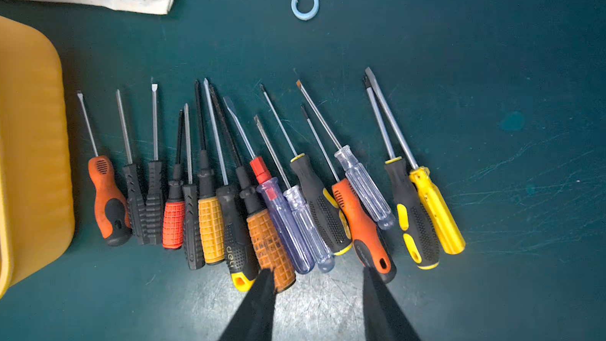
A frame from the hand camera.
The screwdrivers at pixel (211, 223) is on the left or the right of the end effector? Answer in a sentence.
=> With the gripper as reference, the screwdrivers at pixel (211, 223) sits to the left.
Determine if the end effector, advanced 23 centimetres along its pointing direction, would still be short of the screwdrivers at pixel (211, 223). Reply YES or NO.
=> NO.
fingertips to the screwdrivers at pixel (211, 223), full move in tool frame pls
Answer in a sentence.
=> In the end effector's own frame, reaching the screwdrivers at pixel (211, 223) takes a move of 9.0 centimetres to the left, 7.1 centimetres down and 11.5 centimetres forward.
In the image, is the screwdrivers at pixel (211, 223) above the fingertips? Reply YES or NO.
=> YES.
